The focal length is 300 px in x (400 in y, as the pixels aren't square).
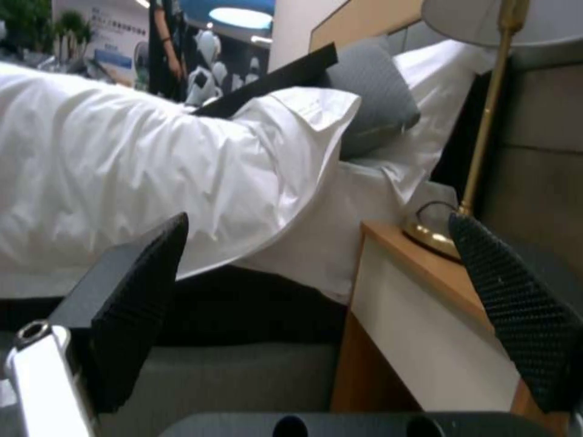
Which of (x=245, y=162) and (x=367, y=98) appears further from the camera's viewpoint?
(x=367, y=98)

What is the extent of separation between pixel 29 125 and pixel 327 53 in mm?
542

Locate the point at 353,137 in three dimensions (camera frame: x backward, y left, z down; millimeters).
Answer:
(-686, -146, -139)

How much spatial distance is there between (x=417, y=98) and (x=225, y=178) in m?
0.511

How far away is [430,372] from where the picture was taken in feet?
1.555

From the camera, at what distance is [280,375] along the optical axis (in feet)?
2.286

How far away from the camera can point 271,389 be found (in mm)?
695

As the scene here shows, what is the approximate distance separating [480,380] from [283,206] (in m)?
0.352

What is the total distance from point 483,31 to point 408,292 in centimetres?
43.8

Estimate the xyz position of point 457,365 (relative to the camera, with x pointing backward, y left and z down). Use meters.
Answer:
(-0.429, -0.245, 0.163)

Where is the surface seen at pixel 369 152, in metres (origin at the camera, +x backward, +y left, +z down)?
(-0.711, -0.189, -0.117)

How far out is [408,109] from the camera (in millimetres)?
646

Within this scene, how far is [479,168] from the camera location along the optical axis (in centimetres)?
56.5

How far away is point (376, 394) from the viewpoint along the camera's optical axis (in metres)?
0.768

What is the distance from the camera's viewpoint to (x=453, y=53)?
718mm

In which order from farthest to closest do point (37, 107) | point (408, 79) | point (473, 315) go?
point (408, 79) > point (37, 107) > point (473, 315)

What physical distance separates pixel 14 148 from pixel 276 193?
0.430 metres

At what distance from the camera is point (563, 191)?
0.582m

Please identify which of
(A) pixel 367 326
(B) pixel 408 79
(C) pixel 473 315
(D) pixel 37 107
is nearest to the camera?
(C) pixel 473 315

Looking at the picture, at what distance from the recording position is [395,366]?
0.549m

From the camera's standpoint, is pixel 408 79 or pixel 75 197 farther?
pixel 408 79

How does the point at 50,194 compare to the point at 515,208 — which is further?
the point at 515,208

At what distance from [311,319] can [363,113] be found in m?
0.377
